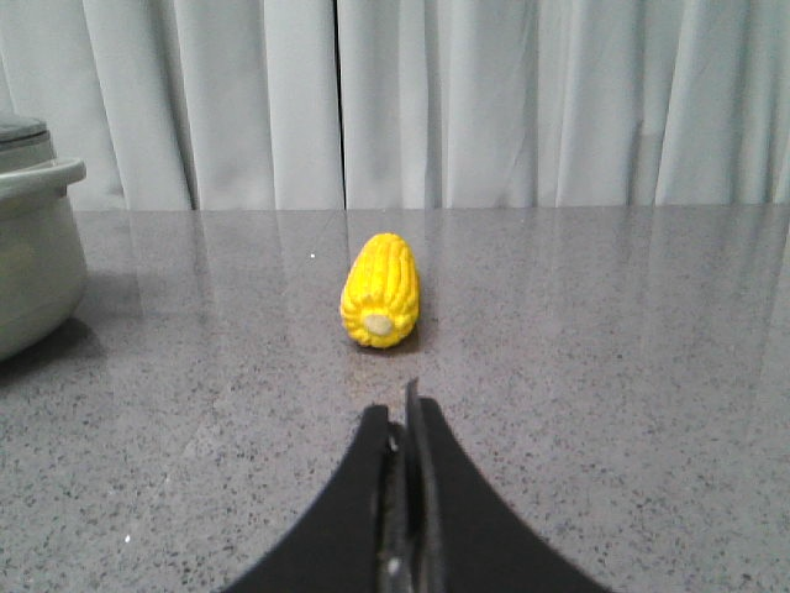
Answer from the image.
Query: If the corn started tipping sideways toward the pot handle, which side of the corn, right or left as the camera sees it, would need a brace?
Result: left
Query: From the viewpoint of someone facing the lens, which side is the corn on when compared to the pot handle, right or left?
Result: left
